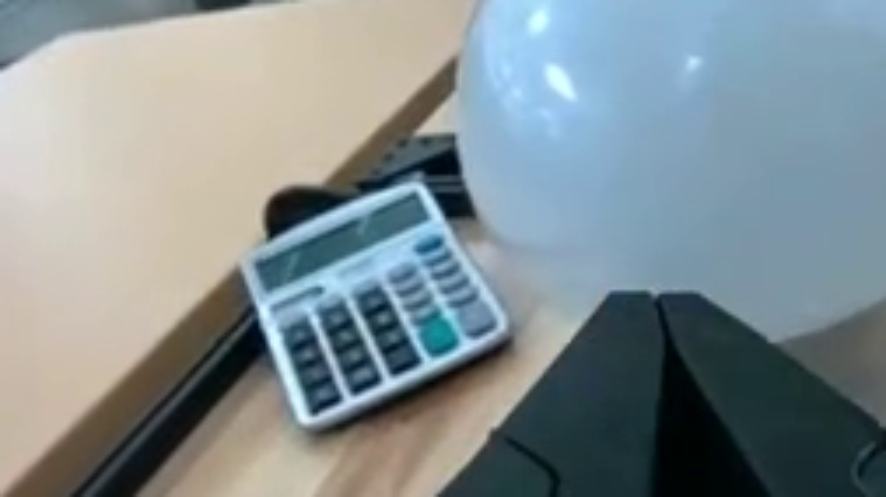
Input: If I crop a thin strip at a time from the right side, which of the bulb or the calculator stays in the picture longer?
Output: the calculator
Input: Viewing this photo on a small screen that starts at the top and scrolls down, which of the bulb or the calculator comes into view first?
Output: the bulb
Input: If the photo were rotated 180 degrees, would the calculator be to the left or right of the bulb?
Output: right
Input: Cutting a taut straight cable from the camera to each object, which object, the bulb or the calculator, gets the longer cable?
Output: the calculator
